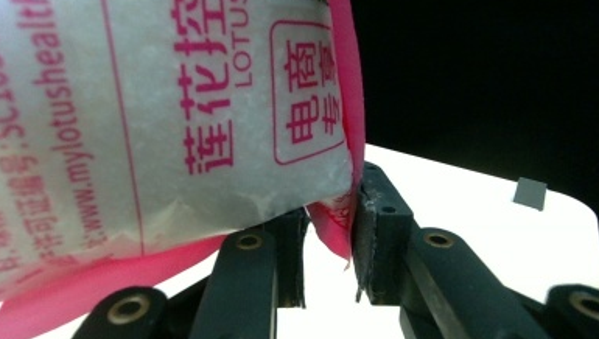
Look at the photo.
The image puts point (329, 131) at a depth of 2.9 inches.
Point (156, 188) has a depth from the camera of 2.4 inches.
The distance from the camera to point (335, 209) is 3.5 inches.
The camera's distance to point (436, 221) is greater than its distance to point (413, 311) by 6.4 inches.
